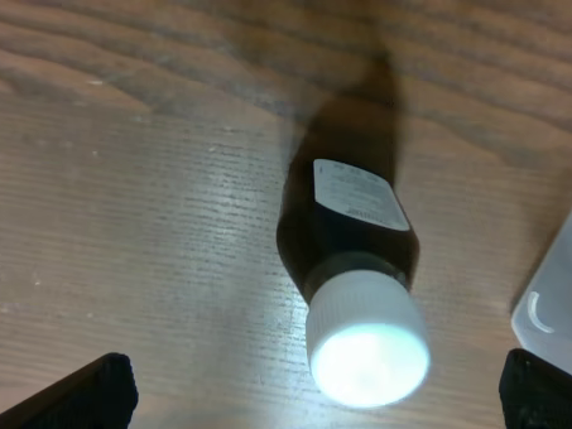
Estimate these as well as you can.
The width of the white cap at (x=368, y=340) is 3 cm.
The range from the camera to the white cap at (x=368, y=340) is 9 cm.
